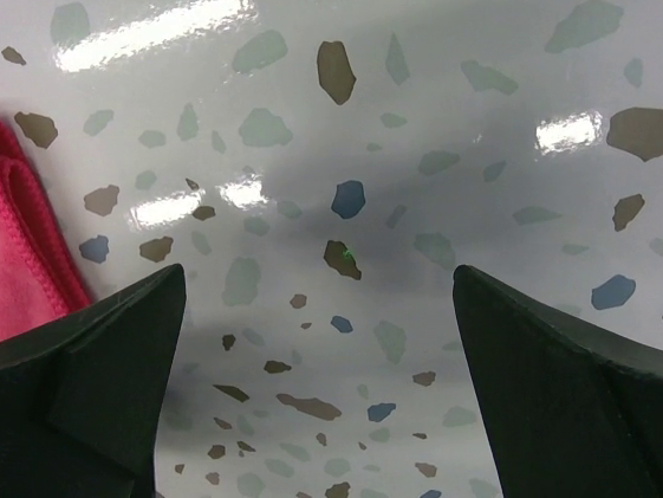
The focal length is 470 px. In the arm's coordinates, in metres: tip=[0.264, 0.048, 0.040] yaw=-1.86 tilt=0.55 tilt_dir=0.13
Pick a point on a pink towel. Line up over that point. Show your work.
Pink towel: pixel (7, 278)
Going straight down, the gripper lands at: (339, 236)
Offset right in the image ≈ -0.147 m
Offset up in the image ≈ -0.029 m
Image right, in the arm's axes = (cos(yaw), sin(yaw)) = (cos(-1.86), sin(-1.86)) = (-0.285, -0.958)
Image up, in the arm's axes = (-sin(yaw), cos(yaw)) = (0.958, -0.285)
Move = offset right × image right + offset up × image up = -0.147 × (-0.285, -0.958) + (-0.029) × (0.958, -0.285) = (0.014, 0.149) m
Target = tip + move = (0.264, 0.048) + (0.014, 0.149) = (0.278, 0.197) m
Length of the move = √(0.014² + 0.149²) = 0.150 m
Already lined up (within 0.02 m)? 0.150 ≥ 0.02, so no
